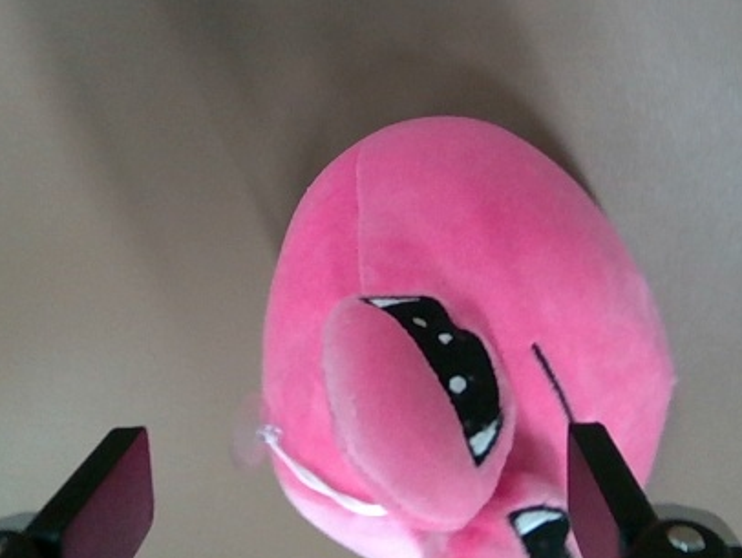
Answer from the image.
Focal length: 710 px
[request] The gripper must shift which way to line up with the toy @ (461, 308), left or right?
[reply] right
[request] How far in front of the tool tip does the toy @ (461, 308) sit along the tool axis, ignoring sideways offset? In centimeters, please. Just the number.
[reply] 5.1
